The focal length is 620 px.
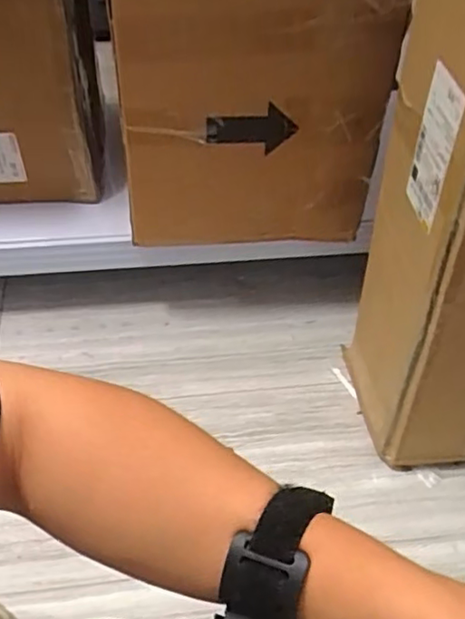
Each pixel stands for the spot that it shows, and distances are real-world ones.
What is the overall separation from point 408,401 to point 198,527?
1.571 ft

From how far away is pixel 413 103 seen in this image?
64.4 cm

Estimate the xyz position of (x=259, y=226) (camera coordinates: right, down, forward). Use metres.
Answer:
(0.035, -0.106, 0.835)

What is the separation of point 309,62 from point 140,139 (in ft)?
0.664

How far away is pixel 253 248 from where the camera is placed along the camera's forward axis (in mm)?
872

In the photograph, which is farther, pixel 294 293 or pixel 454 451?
pixel 294 293

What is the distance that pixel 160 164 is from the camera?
760 millimetres

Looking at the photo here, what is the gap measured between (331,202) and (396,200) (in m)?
0.132

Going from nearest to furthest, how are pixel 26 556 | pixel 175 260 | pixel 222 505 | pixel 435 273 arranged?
pixel 222 505
pixel 435 273
pixel 26 556
pixel 175 260

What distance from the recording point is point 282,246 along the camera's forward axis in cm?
87.5

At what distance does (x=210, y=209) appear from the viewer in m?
0.813

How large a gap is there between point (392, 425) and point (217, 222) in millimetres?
341

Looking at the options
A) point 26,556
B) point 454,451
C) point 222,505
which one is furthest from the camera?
point 454,451

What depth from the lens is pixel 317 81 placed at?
0.711m

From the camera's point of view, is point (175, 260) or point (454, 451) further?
point (175, 260)

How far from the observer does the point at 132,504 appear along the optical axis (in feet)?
0.862

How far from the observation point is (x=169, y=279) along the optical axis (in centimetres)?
101.2

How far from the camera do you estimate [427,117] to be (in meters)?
0.584

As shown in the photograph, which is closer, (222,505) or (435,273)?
(222,505)

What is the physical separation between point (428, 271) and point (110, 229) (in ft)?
1.473

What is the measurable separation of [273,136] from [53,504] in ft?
1.874

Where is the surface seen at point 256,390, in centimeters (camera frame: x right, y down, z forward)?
(3.4, 11.7, 86.9)

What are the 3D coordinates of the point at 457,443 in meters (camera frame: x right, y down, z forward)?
(0.270, 0.164, 0.737)
